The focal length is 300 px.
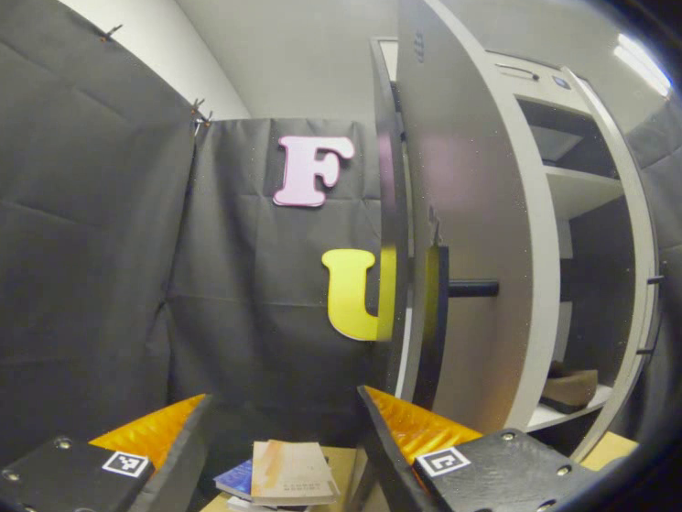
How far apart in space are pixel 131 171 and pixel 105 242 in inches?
10.88

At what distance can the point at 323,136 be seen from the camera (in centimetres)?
108.5

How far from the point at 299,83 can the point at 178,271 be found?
2175mm

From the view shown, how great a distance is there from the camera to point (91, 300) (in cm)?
55.6

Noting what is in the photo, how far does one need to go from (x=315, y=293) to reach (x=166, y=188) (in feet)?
2.174

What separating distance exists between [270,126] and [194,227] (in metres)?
0.567

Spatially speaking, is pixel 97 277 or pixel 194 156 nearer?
pixel 97 277

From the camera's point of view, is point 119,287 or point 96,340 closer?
point 96,340

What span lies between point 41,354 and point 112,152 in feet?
2.237

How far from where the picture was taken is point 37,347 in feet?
1.202

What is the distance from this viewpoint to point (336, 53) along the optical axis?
174.5cm

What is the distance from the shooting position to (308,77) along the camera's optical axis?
2044 mm

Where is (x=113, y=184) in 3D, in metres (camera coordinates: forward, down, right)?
(0.635, -0.241, -0.643)

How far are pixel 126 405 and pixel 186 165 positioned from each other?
1010 millimetres

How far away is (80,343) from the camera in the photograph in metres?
0.501

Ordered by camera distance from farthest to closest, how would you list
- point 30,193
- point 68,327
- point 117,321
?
point 117,321, point 68,327, point 30,193

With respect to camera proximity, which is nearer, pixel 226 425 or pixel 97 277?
pixel 97 277

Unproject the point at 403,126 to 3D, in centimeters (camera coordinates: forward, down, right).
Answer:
(42.8, -23.3, 11.1)

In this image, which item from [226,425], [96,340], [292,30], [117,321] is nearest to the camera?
[96,340]

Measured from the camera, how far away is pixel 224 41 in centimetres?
153.3

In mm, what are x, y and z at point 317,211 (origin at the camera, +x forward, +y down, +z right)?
(989, -174, -79)

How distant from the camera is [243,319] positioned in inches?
34.44

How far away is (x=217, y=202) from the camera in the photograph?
954 millimetres
